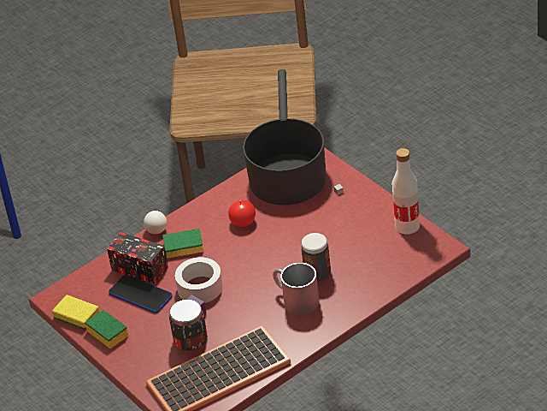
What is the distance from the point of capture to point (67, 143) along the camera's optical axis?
19.999ft

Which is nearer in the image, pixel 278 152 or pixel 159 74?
pixel 278 152

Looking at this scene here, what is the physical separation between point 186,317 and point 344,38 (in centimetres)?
253.8

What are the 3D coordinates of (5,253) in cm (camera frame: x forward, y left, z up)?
(570.9, 85.3, -15.4)

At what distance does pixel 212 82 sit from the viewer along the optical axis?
5.513m

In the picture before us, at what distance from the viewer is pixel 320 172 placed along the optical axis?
4.416 m

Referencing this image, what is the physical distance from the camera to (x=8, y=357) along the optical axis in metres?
5.364

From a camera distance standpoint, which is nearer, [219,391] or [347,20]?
[219,391]

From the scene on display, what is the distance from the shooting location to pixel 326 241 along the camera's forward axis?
4.161m

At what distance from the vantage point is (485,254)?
18.021ft

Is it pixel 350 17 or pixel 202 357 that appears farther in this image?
pixel 350 17

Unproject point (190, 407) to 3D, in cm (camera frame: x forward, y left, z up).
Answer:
(393.8, 18.3, -44.2)

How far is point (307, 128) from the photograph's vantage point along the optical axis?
4.486 meters

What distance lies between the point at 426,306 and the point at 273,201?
1078 millimetres

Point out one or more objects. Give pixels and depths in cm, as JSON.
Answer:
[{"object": "ball", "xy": [155, 222], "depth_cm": 435.2}]

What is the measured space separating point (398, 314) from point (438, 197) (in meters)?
0.532

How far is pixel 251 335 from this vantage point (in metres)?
4.079

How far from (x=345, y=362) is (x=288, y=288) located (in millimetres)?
1167
